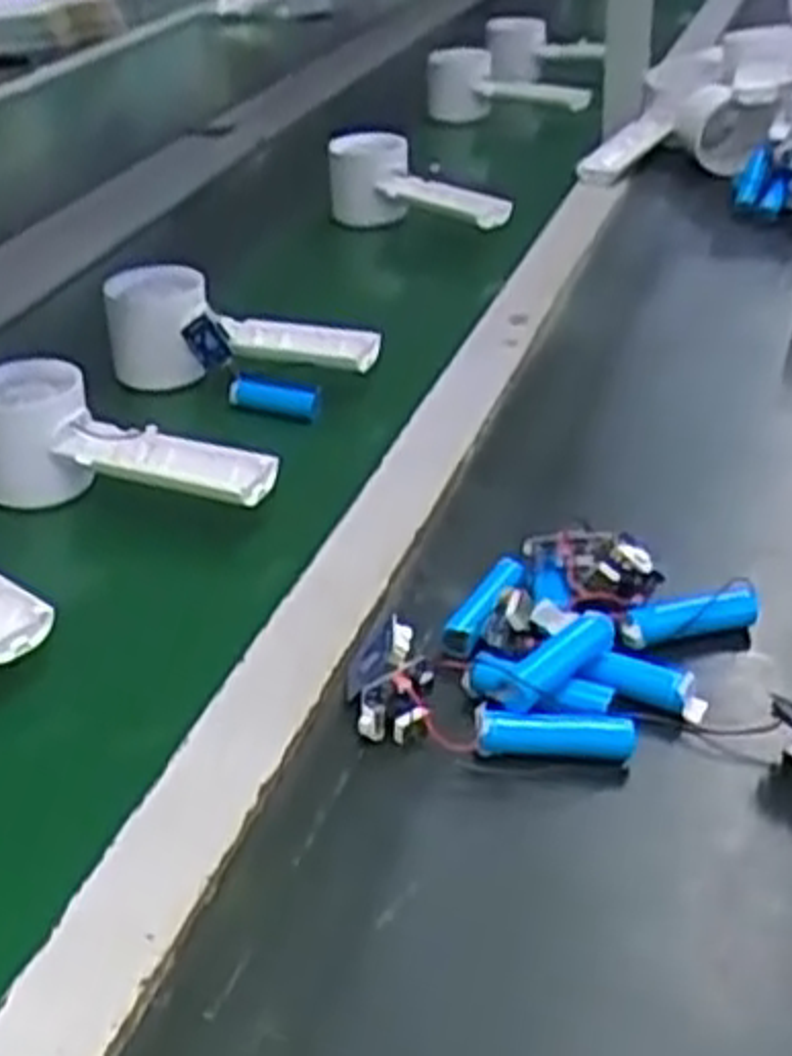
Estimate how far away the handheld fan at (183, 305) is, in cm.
70.3
